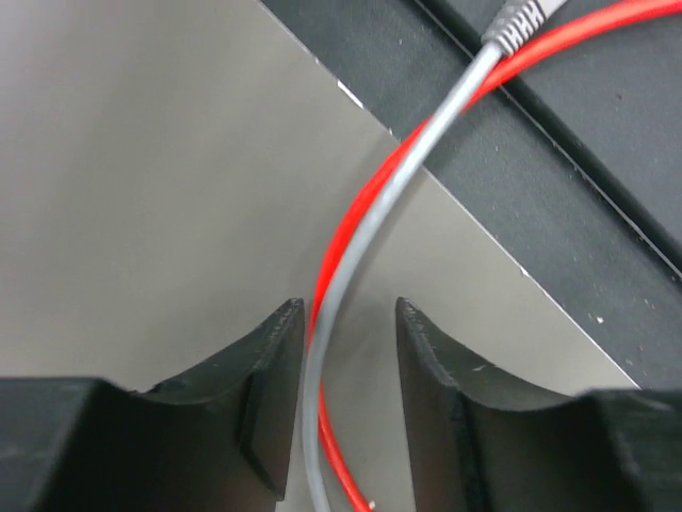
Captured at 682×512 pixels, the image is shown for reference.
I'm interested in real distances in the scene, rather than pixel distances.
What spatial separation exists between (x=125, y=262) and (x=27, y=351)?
0.07 metres

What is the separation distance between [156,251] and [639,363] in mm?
195

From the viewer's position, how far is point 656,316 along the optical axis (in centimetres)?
15.1

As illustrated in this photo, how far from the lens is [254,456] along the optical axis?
74 millimetres

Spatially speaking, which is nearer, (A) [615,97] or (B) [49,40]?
(A) [615,97]

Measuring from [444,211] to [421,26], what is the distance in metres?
0.07

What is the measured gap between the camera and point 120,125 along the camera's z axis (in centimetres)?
16.1

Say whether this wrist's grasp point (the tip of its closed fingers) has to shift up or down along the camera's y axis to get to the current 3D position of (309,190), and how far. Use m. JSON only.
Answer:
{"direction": "up", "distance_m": 0.044}

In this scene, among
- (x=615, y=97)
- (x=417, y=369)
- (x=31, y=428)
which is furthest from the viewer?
(x=615, y=97)

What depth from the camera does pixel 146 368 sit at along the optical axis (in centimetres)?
18.4

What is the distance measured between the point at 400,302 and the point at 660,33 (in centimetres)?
11.5

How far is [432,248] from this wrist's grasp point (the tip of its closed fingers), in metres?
0.04

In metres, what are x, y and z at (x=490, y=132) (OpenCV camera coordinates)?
(0.051, -0.043, 0.146)

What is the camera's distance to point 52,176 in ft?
0.56

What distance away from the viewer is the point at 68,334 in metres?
0.19

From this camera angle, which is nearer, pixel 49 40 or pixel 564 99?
pixel 564 99

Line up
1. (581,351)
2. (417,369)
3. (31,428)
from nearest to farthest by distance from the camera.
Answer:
(31,428) < (417,369) < (581,351)

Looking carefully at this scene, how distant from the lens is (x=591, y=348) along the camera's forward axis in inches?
6.07

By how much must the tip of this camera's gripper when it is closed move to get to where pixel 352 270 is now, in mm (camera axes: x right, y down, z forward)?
(1, -14, 5)

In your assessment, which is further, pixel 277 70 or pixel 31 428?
pixel 277 70

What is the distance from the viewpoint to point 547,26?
0.13 m

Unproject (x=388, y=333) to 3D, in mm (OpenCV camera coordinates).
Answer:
(17, 30, 164)

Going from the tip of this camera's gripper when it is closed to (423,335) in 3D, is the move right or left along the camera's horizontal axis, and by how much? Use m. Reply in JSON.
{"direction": "right", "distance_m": 0.019}

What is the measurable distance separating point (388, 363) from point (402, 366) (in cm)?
4.3

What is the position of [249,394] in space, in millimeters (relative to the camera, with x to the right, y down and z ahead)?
(-17, 24, 74)

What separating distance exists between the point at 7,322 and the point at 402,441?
185mm

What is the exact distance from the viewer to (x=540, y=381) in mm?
160
